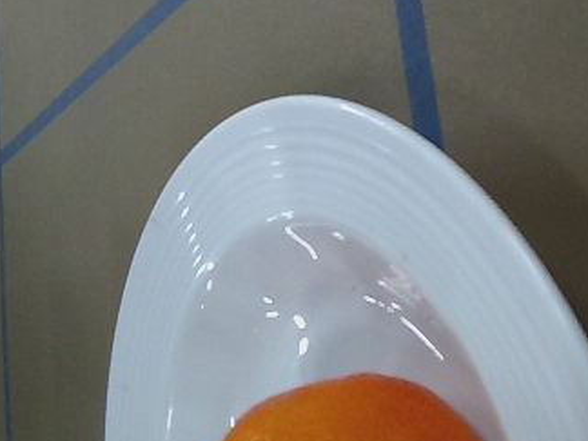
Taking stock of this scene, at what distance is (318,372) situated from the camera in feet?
0.789

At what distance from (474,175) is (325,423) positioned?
0.230 feet

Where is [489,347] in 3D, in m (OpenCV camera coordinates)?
(0.036, 0.024, 0.155)

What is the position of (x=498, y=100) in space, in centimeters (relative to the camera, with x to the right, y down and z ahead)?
(4.9, -2.9, 19.6)

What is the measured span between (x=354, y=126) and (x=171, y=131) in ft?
0.575

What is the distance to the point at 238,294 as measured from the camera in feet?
0.830

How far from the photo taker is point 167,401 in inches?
11.01

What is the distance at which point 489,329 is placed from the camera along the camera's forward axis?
0.154m

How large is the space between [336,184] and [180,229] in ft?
0.262

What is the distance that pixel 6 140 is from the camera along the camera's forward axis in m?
0.550

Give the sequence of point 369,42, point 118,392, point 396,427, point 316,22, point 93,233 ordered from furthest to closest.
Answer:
point 93,233 > point 118,392 > point 316,22 > point 369,42 > point 396,427

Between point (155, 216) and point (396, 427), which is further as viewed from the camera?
point (155, 216)

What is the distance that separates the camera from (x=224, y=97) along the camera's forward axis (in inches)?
12.21

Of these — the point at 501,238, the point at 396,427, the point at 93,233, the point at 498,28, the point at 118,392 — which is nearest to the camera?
the point at 501,238

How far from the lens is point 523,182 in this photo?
7.47 inches

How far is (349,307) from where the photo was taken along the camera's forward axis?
227 millimetres

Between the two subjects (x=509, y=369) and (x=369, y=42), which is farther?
(x=369, y=42)

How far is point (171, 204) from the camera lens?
0.262 m

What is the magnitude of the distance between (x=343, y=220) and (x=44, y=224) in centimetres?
32.5

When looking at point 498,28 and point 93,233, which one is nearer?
point 498,28

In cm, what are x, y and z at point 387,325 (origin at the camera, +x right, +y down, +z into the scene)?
(2.4, 2.7, 21.5)

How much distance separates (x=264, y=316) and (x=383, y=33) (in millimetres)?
90

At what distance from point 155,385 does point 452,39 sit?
151 millimetres
